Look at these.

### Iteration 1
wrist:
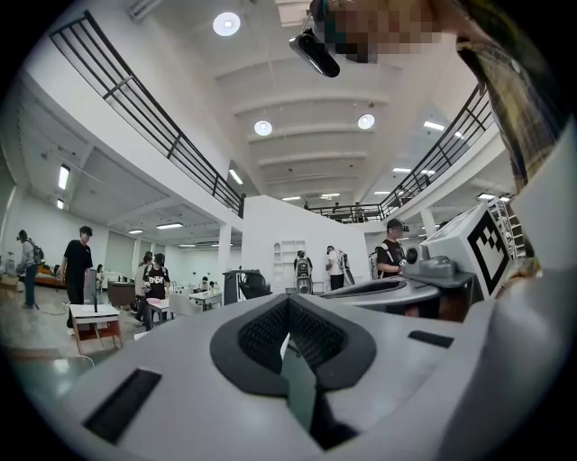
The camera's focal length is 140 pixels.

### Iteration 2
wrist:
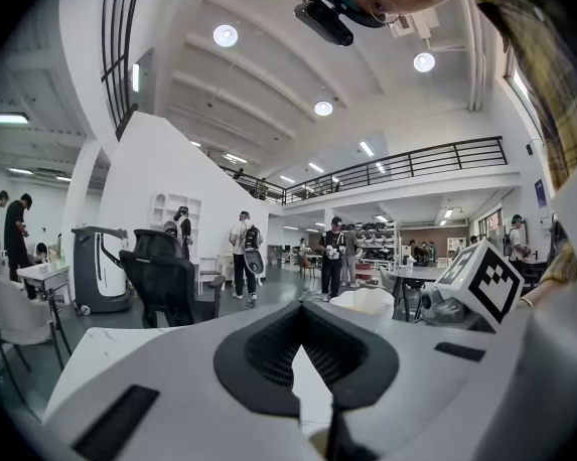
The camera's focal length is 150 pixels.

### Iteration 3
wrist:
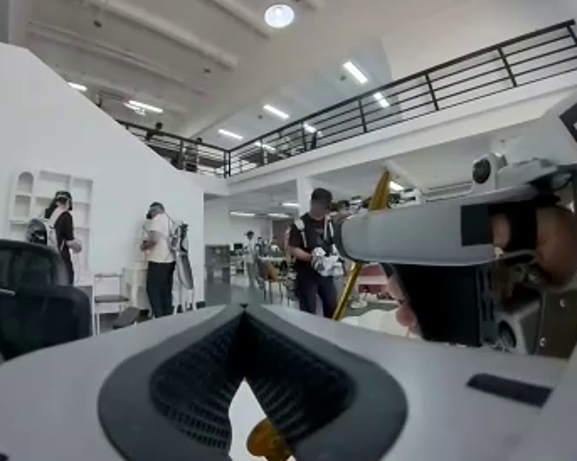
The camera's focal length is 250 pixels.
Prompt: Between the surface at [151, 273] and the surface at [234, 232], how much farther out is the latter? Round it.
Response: Around 400 cm, I think.

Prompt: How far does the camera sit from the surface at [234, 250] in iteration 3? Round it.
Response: It's about 683 cm away.

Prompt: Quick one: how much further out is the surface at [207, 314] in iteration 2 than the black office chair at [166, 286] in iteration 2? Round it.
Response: Around 34 cm deeper.

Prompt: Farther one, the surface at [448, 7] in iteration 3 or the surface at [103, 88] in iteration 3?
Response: The more distant is the surface at [103, 88] in iteration 3.

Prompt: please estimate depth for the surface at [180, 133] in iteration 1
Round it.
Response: The surface at [180, 133] in iteration 1 sits about 197 cm away.

